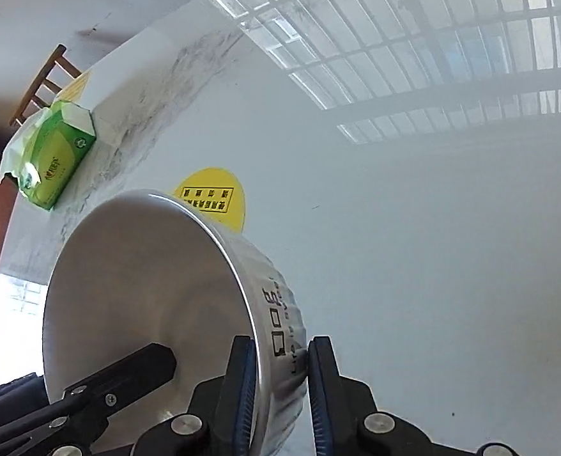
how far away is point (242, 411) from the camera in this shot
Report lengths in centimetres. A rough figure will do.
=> 8 cm
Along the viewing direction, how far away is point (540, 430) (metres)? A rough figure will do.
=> 0.12 m
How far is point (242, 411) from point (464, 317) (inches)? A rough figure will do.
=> 5 in
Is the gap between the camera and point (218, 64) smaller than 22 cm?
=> no
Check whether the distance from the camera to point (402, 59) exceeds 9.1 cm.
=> yes
